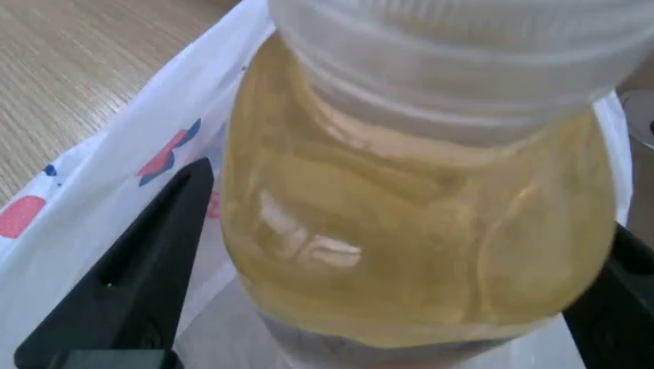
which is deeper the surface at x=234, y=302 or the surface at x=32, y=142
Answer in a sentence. Given the surface at x=234, y=302 and the surface at x=32, y=142, the farther one from the lens is the surface at x=32, y=142.
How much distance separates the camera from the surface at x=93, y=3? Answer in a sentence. In camera coordinates, the surface at x=93, y=3 has a depth of 0.289 meters.
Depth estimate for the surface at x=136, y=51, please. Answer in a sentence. Measured from the camera, the surface at x=136, y=51 is 0.261 meters away.
